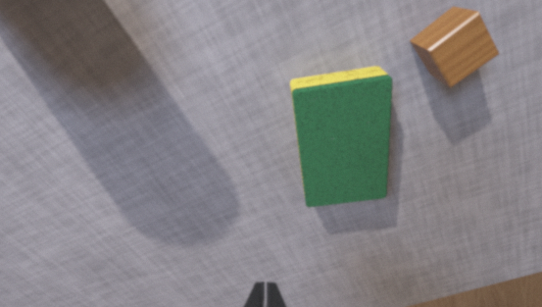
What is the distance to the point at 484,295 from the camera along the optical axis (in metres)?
1.269

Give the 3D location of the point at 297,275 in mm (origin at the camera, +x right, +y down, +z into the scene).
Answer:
(26, 117, 293)

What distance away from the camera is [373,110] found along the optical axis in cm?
18.3

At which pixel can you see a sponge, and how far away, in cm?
[343,134], 19.1 cm

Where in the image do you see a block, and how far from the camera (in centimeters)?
(455,45), 16.3 centimeters

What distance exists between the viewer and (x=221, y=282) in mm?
299

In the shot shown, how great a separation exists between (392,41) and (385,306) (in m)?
0.265

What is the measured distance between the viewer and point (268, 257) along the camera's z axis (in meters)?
0.281

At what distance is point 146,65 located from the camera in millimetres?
194

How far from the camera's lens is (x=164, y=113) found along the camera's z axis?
0.690 ft

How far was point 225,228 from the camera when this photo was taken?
0.861 ft

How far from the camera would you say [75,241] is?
271mm

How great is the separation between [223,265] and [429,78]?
0.745 feet

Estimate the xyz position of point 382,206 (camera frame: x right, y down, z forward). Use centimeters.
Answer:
(9.1, 4.4, 25.1)
